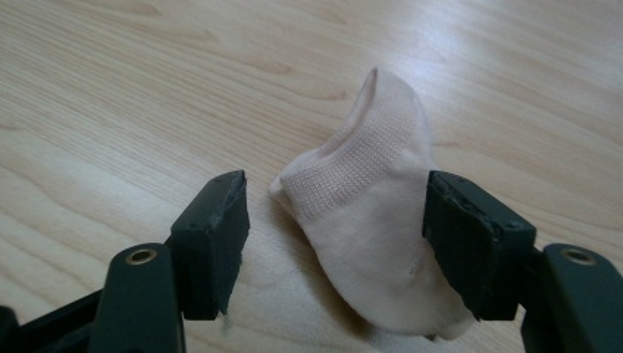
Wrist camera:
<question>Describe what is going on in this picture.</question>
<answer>A single pale beige sock with a ribbed cuff lies between the two dark fingers of a gripper. The fingers are open on either side of it, and the one on the right overlaps part of the sock in view. Pale wood-grain fills the background.</answer>
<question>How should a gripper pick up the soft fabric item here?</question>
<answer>Pinch the fabric gently and lift.</answer>
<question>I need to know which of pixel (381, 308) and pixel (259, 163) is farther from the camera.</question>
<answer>Pixel (259, 163).</answer>
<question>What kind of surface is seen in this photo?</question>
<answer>It is a light surface with a wood-grain pattern.</answer>
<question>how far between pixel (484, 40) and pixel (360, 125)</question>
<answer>16.3 centimetres.</answer>
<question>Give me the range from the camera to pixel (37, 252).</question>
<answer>11.5 centimetres.</answer>
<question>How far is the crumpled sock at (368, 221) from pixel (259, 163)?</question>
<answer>6.0 centimetres.</answer>
